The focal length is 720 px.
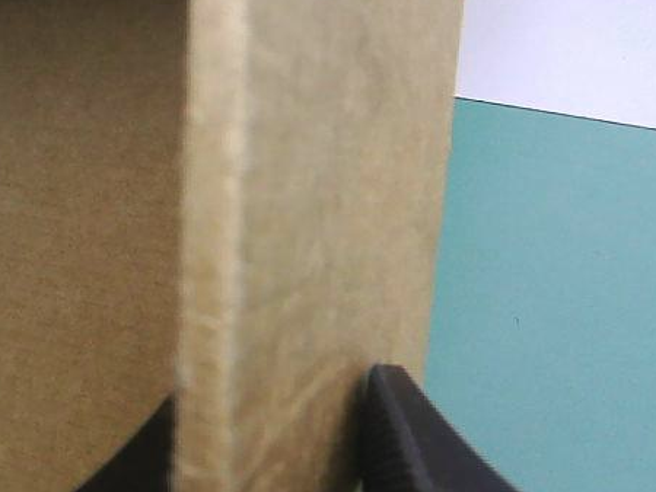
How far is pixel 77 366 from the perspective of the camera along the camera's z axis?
0.640 ft

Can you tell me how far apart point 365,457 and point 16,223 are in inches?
5.20

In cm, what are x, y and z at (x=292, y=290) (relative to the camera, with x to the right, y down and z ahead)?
(-0.4, 0.5, 8.3)

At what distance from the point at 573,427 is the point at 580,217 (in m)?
0.18

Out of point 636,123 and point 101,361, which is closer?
point 101,361

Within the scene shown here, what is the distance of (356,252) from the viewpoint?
0.11 m

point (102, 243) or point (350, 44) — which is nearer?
point (350, 44)

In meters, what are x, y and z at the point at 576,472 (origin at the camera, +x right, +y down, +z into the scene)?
(0.164, 0.150, 0.495)

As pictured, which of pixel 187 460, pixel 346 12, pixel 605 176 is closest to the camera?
pixel 187 460

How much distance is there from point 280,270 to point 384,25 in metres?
0.05

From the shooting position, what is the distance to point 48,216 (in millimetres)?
195

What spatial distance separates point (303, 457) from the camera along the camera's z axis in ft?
0.31

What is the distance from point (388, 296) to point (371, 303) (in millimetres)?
15

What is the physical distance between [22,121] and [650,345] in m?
0.48

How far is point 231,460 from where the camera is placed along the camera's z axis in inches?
2.76

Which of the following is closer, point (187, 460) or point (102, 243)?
point (187, 460)

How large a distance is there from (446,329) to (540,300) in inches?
2.96

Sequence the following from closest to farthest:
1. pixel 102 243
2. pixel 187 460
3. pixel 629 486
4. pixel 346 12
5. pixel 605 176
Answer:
pixel 187 460 → pixel 346 12 → pixel 102 243 → pixel 629 486 → pixel 605 176

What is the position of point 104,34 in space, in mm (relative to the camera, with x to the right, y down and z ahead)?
(-58, -55, 184)

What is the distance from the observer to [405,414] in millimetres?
101

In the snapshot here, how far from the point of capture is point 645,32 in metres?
0.65

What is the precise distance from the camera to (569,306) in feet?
1.84

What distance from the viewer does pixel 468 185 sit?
634 millimetres
